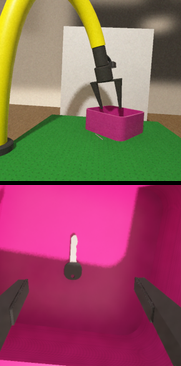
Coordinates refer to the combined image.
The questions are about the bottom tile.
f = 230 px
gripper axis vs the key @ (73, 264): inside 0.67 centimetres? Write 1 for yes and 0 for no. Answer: 0
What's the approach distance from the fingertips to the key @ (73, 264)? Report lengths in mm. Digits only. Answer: 83
